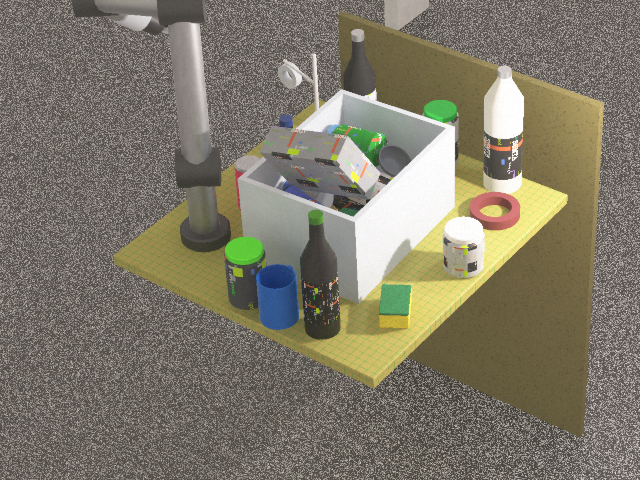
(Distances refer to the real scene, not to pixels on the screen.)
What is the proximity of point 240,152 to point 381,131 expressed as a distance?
5.782 feet

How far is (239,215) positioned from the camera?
4.016m

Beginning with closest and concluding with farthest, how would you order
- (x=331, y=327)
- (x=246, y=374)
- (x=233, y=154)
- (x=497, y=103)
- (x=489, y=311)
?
(x=331, y=327)
(x=497, y=103)
(x=489, y=311)
(x=246, y=374)
(x=233, y=154)

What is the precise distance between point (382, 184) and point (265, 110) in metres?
2.067

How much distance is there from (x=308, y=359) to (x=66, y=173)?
122.2 centimetres

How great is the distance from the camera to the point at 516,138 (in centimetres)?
394.5

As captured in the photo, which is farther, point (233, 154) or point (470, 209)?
point (233, 154)

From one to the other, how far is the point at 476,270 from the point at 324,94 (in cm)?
225.4

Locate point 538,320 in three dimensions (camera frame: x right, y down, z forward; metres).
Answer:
(0.556, 0.205, 4.470)

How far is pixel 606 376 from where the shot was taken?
4.787 m

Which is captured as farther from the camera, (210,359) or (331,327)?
(210,359)

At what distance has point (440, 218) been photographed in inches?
155.89

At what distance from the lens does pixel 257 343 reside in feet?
16.284

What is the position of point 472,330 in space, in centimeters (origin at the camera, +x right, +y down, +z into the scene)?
(40.4, 24.0, 465.2)

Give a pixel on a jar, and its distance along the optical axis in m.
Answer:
[243, 271], 3.678 m

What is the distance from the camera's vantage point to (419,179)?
380.4 cm

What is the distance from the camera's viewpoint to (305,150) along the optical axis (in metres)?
3.673

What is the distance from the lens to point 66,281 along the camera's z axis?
5.224 m
